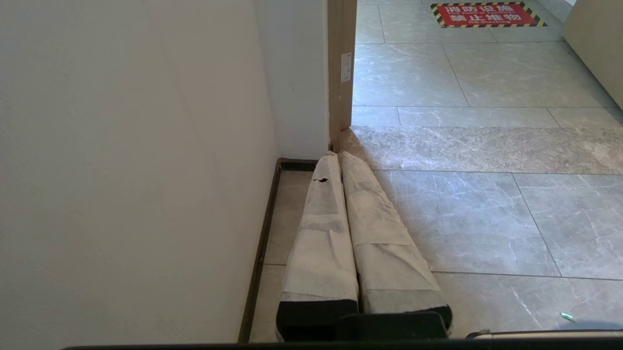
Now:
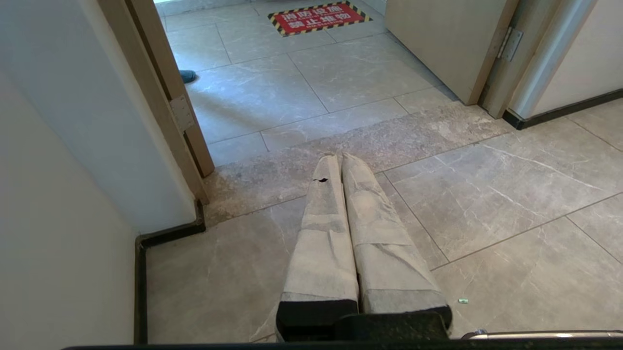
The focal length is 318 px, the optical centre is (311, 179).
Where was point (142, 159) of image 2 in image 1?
[310, 93]
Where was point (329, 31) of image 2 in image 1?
[492, 30]
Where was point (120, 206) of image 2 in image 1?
[278, 128]
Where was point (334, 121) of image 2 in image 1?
[473, 115]
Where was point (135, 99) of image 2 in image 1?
[324, 40]
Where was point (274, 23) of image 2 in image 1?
[435, 13]
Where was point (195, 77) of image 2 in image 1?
hidden
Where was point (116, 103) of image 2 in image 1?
[310, 40]
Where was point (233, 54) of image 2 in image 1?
[389, 34]
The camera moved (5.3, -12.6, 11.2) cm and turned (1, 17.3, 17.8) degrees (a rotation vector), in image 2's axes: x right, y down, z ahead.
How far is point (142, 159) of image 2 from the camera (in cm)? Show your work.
Same point in image 1: (310, 93)
Lens distortion: small
With the camera's turn undone = (310, 93) rotated by (-1, -17.3, -17.8) degrees = (185, 114)
Parallax in y = 114 - 159 = -45 px
Pixels from centre = 114 - 179 = -65 px
Depth = (focal length · move down - pixels from centre · move ahead) / parallax = (318 · (-12.6) - (-65) · 11.2) / (-45) = (-4006.8 - (-728)) / (-45) = -3278.8 / (-45) = 72.9 cm
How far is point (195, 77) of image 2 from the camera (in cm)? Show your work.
Same point in image 1: hidden, so can't triangulate
Depth by eye ≈ 158.7 cm
